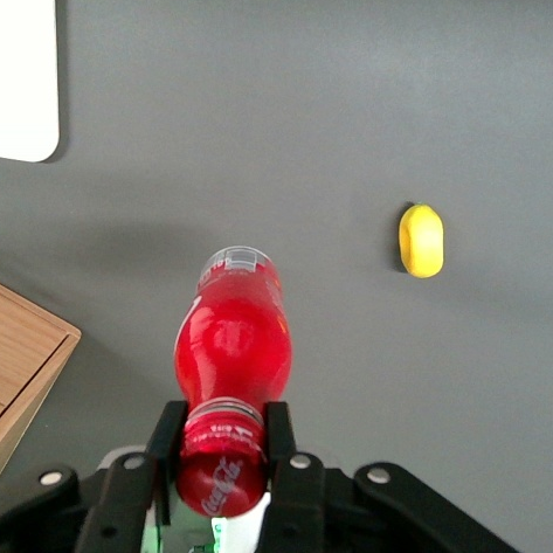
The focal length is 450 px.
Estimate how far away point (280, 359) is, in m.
0.18
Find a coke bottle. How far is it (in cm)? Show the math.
Pixel: (233, 348)
Edge pixels: (179, 381), (285, 381)
Apparent size = 285 − 179 = 106 px
Actual size ≈ 4.1 cm
Depth = focal length × actual size / apparent size = 450 × 4.1 / 106 = 17.4 cm
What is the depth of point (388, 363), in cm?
61.7
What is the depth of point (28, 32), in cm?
46.3
